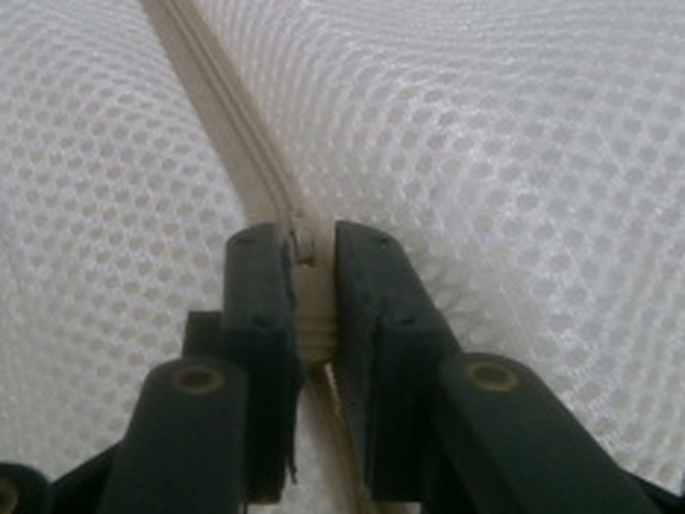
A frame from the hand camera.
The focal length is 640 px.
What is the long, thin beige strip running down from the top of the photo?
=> It is a zipper.
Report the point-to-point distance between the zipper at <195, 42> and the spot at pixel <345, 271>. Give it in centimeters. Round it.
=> 7
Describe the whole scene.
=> A dark two-fingered gripper reaches in from the bottom of the view and has its fingers on either side of a beige zipper's slider. The zipper runs through white mesh fabric full of small holes, which fills the rest of the view.
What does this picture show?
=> It shows a dark gripper at the slider of a beige zipper on white mesh fabric.
